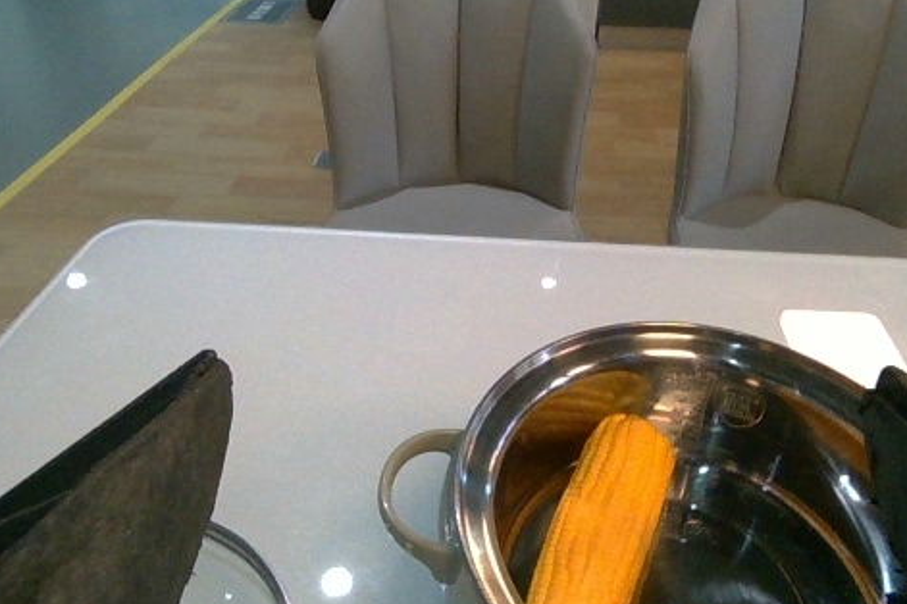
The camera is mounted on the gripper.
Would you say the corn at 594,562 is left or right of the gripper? Right.
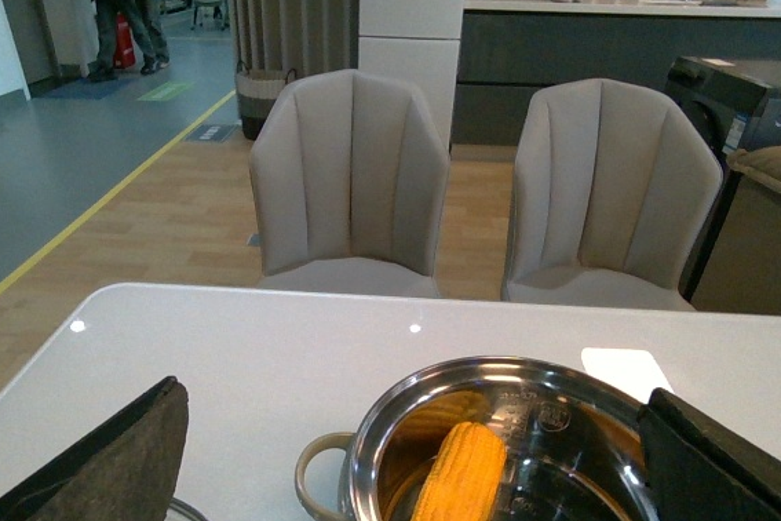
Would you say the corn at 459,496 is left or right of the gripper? Right.
